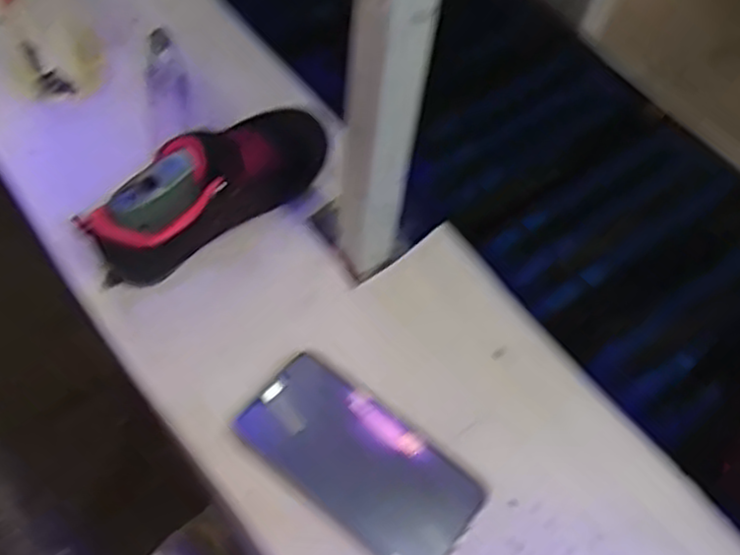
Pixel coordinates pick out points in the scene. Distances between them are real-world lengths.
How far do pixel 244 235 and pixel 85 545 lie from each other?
2.659 feet

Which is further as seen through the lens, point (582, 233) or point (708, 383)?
point (582, 233)

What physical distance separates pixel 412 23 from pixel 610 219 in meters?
0.429

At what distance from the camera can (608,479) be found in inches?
20.11

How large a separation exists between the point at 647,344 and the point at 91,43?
524mm

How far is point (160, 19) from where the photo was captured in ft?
2.254

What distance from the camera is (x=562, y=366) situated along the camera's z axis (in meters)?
0.555

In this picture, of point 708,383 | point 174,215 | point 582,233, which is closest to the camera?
point 174,215

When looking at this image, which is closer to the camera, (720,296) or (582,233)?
(720,296)

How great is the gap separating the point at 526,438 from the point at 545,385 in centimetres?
4.2

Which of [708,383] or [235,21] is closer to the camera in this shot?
[708,383]

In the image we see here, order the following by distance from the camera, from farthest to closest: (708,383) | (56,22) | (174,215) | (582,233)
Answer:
(582,233) > (708,383) > (56,22) > (174,215)

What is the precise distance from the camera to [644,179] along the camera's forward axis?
2.456 feet

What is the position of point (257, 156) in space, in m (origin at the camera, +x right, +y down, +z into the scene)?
(-0.081, -0.087, 0.551)

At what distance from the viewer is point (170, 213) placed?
513mm

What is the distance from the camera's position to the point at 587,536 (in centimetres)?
49.4

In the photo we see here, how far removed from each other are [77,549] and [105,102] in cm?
79.7

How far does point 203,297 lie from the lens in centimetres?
55.5

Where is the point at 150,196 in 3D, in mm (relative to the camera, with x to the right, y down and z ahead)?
(-145, -53, 502)

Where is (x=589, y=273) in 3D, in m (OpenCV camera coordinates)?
(0.199, -0.004, 0.691)

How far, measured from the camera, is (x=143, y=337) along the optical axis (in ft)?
1.793

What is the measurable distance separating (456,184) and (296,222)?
0.742 ft

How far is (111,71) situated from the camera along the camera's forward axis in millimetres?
642
